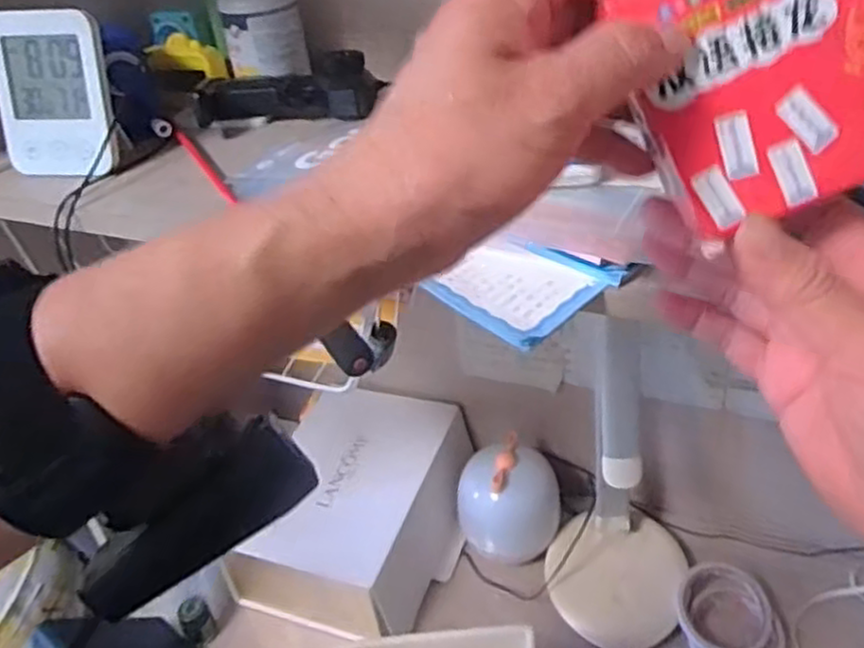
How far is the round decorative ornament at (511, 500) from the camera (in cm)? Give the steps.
Edge pixels: (505, 446), (505, 565)
Physical span ≈ 13.3 cm
Span in the image = 565 - 446 = 119 px
Focal length ≈ 710 px
Depth = focal length · physical span / span in the image = 710 · 13.3 / 119 = 79.4 cm
